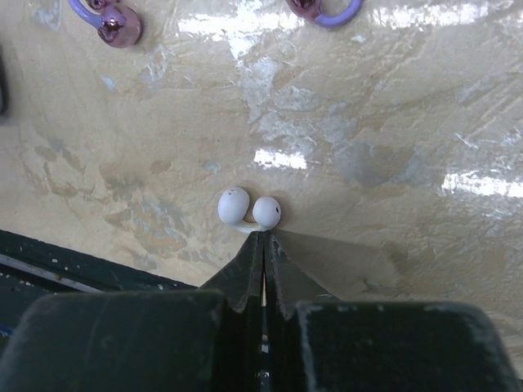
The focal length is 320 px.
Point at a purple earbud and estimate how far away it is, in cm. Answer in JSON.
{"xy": [118, 26], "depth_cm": 13.4}
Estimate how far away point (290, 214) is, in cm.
14.4
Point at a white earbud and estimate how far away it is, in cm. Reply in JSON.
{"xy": [233, 204], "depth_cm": 14.3}
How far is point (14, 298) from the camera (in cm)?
26.9
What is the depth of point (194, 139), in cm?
15.2
